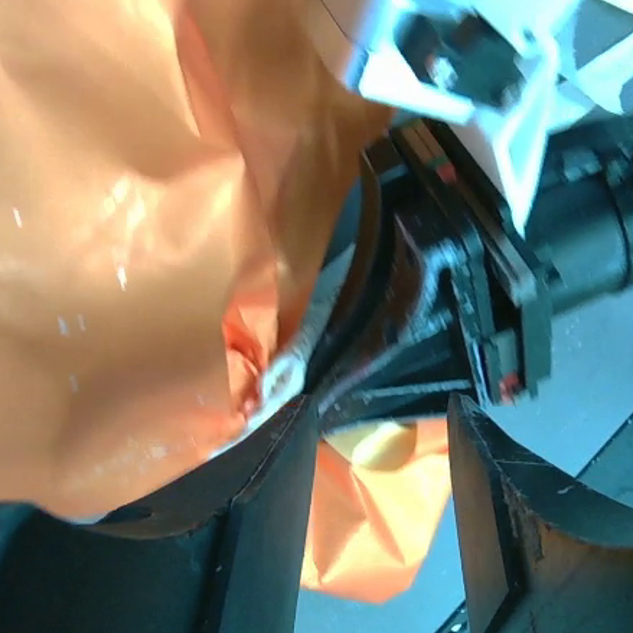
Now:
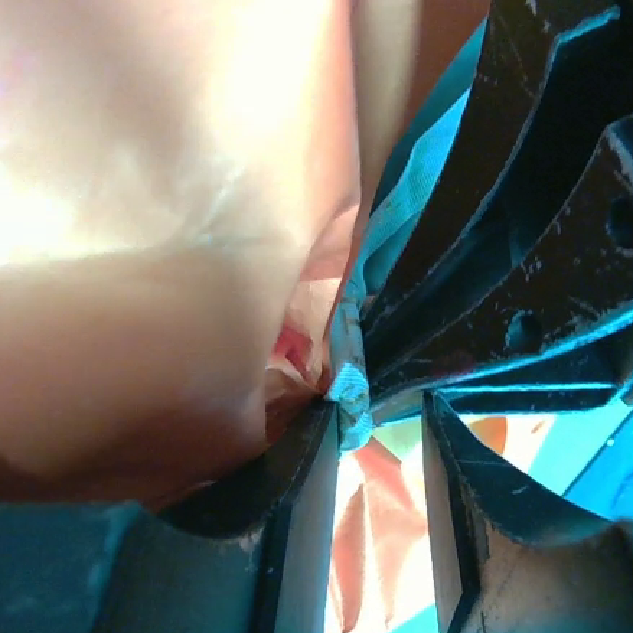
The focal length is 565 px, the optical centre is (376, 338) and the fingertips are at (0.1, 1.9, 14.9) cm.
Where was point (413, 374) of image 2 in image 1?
[341, 376]
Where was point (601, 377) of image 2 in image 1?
[461, 374]
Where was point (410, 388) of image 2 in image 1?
[339, 387]
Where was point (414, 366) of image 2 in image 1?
[342, 371]
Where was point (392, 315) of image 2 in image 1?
[333, 341]
